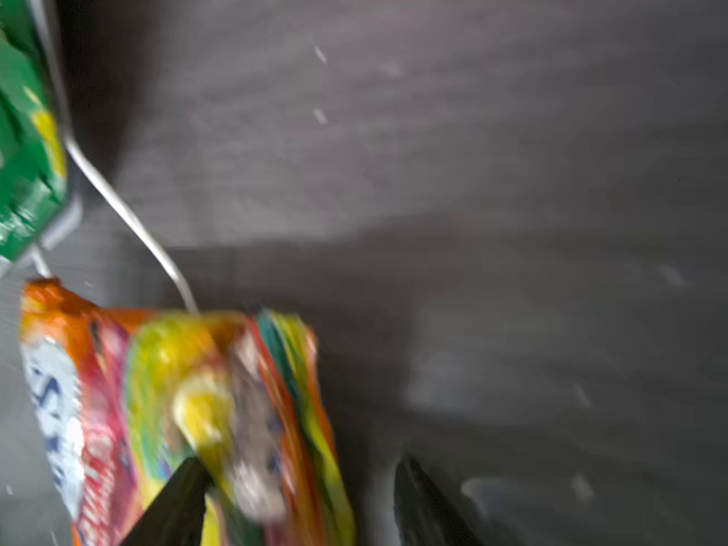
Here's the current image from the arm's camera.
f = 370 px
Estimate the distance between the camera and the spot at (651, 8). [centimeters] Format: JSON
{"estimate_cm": 6.8}
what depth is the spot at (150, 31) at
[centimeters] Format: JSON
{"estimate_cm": 12.5}
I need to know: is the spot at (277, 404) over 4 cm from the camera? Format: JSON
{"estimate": true}
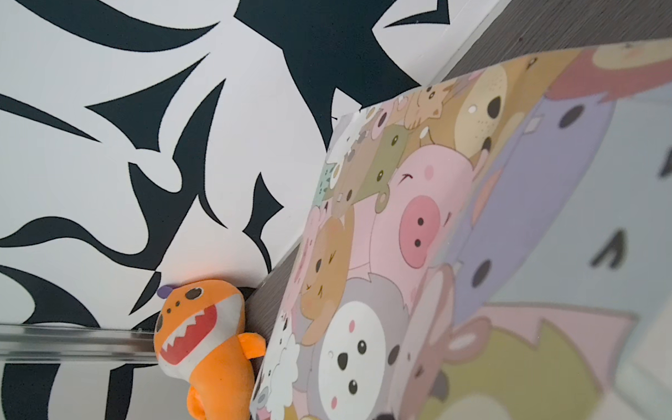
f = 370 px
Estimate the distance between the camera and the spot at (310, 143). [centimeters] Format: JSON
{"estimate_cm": 44.1}
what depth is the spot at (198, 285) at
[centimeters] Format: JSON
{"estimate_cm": 53.4}
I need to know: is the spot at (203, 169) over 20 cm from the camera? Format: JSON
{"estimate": true}
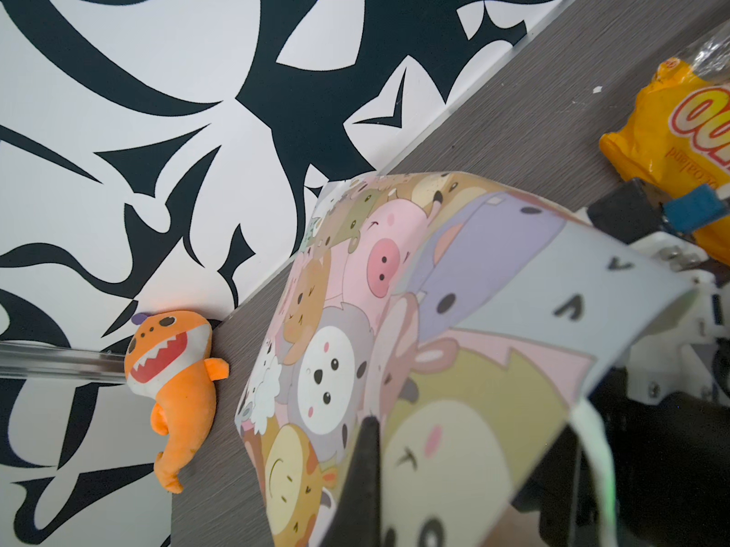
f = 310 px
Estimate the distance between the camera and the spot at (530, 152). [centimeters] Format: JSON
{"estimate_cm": 29.3}
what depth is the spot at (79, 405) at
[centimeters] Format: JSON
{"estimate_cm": 51.3}
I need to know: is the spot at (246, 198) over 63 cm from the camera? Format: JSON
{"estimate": false}
